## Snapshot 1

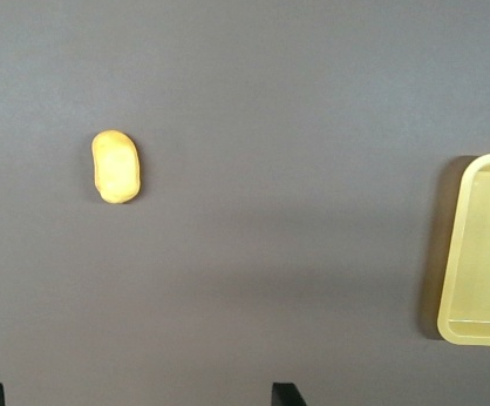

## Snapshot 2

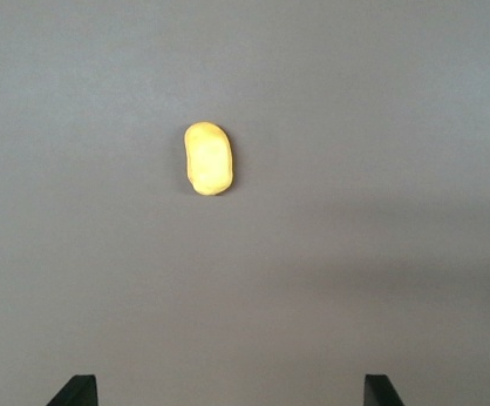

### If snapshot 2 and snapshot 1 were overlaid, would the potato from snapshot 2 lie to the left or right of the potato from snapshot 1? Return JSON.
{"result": "right"}

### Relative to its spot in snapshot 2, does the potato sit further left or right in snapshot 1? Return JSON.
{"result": "left"}

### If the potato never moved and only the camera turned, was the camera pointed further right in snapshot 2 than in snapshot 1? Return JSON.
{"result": "no"}

